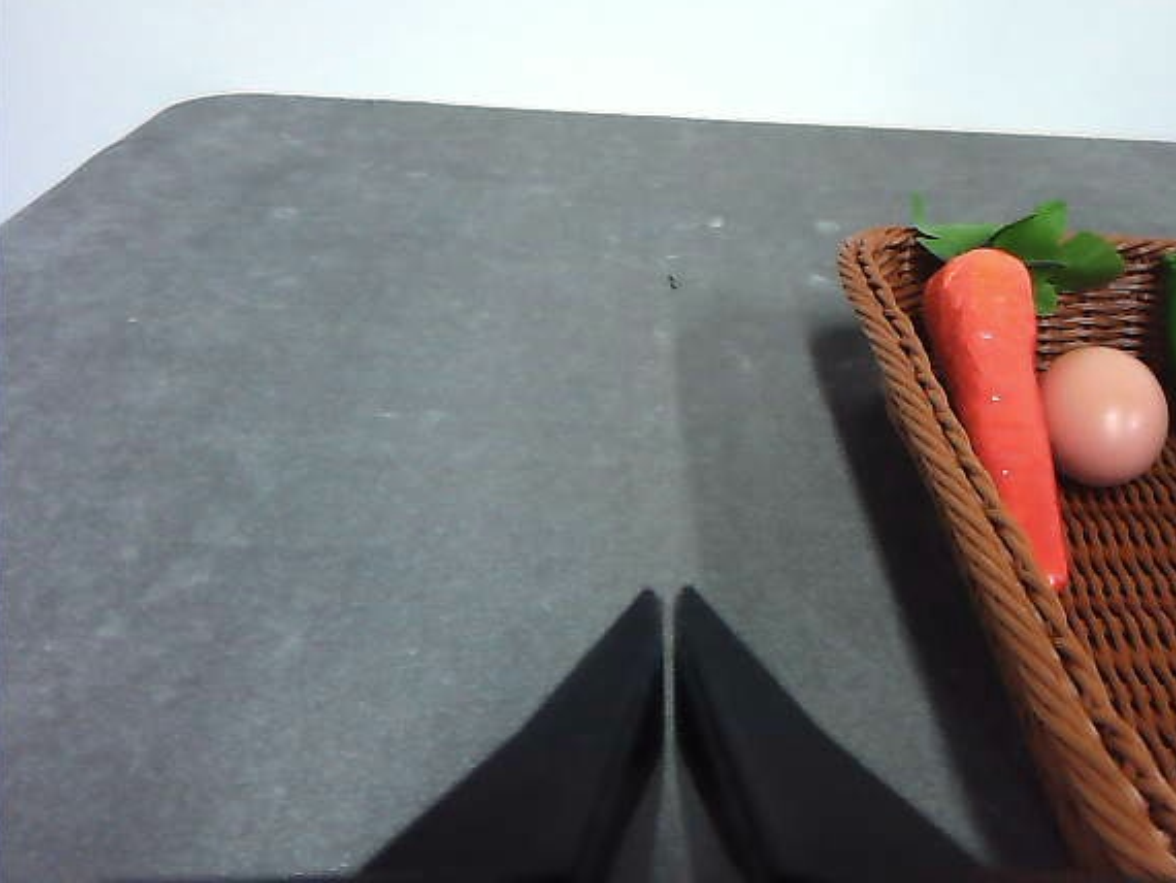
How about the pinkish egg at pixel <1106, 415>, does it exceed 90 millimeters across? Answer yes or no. no
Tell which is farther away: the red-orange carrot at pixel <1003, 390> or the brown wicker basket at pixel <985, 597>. Between the red-orange carrot at pixel <1003, 390> and the brown wicker basket at pixel <985, 597>, the more distant from the lens is the red-orange carrot.
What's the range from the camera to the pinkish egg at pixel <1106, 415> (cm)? The z-distance from the camera to the pinkish egg at pixel <1106, 415> is 31.1 centimeters.
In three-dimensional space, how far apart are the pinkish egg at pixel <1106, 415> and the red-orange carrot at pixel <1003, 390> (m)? Going straight from the pinkish egg at pixel <1106, 415> to the red-orange carrot at pixel <1003, 390> covers 0.034 meters.
